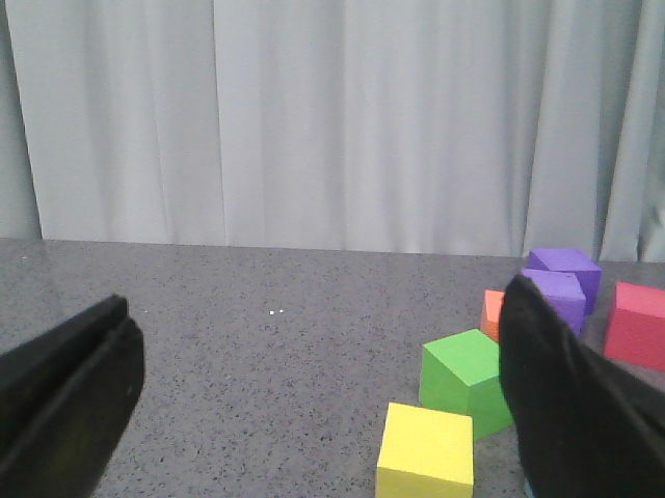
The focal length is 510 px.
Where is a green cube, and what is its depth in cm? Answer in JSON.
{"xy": [460, 384], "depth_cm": 40.6}
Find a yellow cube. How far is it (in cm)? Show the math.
Position in the image: (426, 457)
Edge pixels: (380, 450), (472, 450)
Apparent span = 472 - 380 = 92 px
Real span ~ 6.1 cm
Depth = focal length * real span / apparent span = 510 * 6.1 / 92 = 33.8 cm
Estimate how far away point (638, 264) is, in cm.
73.9
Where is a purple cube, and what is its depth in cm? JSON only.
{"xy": [568, 259], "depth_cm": 61.2}
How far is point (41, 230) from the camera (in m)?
0.813
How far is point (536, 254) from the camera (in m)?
0.625
